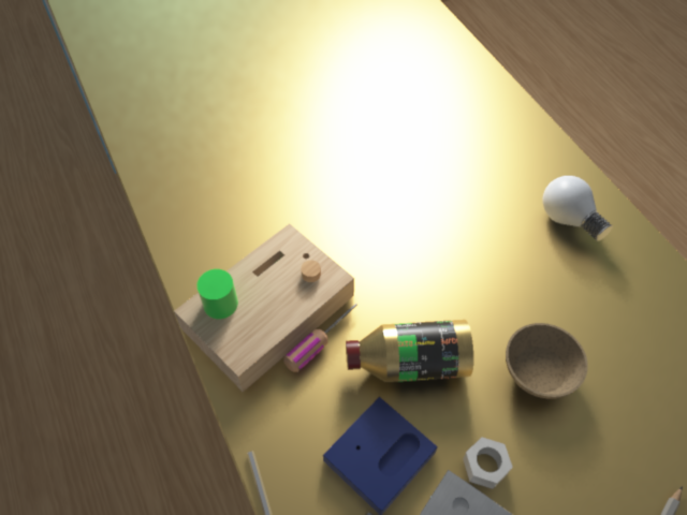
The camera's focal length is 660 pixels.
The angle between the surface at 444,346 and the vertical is 71°.
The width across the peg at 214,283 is 3.6cm.
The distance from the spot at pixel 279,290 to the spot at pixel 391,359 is 14.6cm.
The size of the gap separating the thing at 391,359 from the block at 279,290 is 4.5cm.
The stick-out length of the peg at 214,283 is 4.0cm.
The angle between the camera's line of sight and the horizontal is 56°.
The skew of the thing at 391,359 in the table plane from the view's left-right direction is 4°.
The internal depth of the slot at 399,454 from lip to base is 0.5cm.
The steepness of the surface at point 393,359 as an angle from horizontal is 40°.
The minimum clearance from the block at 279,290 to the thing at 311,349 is 0.4cm.
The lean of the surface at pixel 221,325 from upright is 90°.
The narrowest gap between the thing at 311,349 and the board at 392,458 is 8.0cm.
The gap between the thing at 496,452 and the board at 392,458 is 2.7cm.
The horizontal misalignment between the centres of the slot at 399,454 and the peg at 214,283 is 23.8cm.
